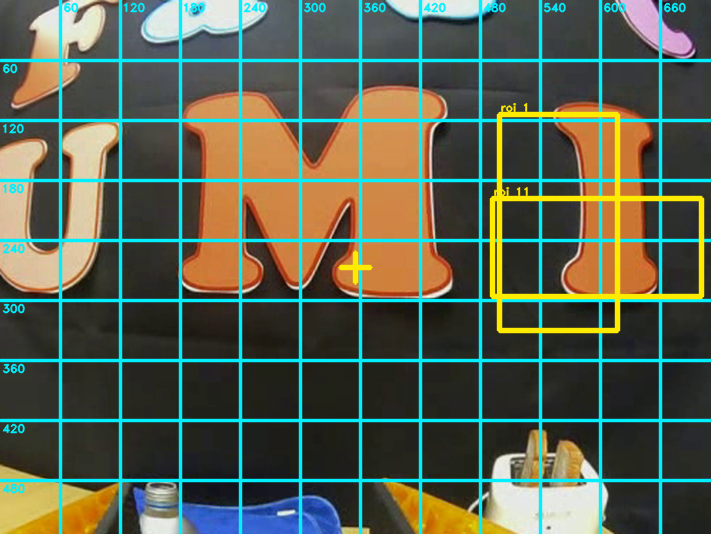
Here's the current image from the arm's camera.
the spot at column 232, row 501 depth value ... 58.7 centimetres.
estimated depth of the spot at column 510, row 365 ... 59.7 centimetres.
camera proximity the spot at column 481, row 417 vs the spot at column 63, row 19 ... The spot at column 481, row 417.
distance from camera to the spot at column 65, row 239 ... 63.9 centimetres.
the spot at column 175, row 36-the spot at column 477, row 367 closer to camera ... The spot at column 477, row 367.
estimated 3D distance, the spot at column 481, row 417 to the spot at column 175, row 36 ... 89.0 centimetres.
